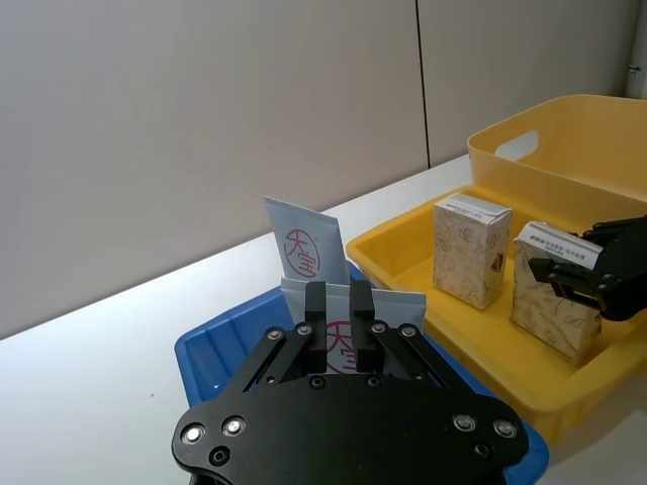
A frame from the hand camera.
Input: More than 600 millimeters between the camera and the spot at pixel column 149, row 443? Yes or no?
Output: no
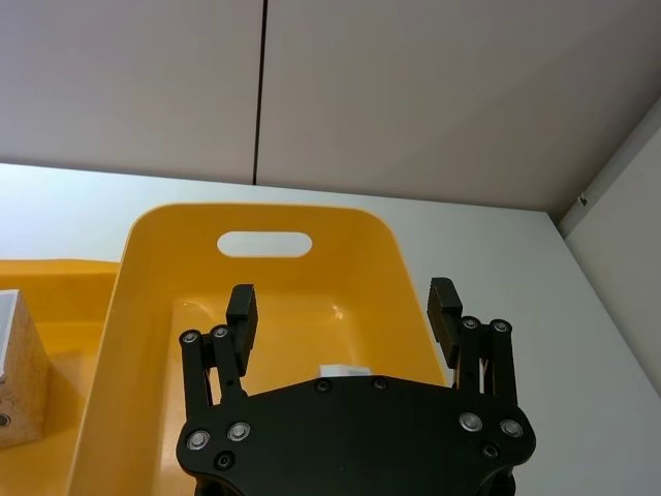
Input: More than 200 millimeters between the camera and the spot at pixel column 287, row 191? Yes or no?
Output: yes
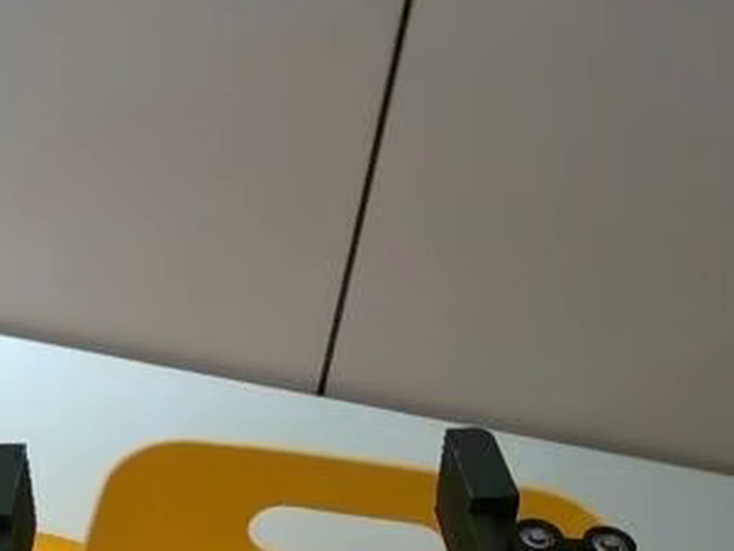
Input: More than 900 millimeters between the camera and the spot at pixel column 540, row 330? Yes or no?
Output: no
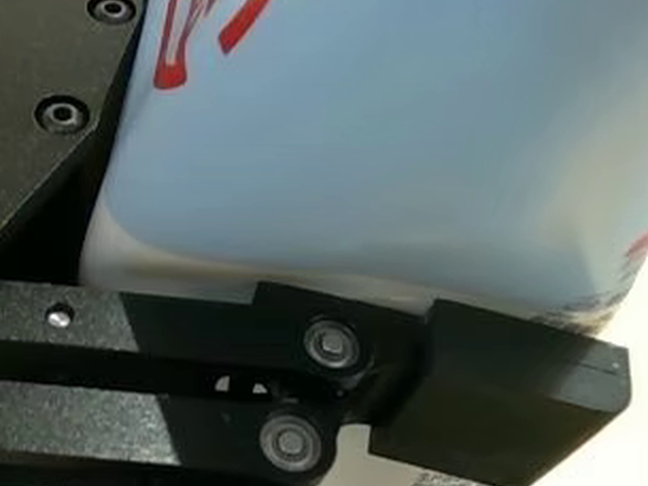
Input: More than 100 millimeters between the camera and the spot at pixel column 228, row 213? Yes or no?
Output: no
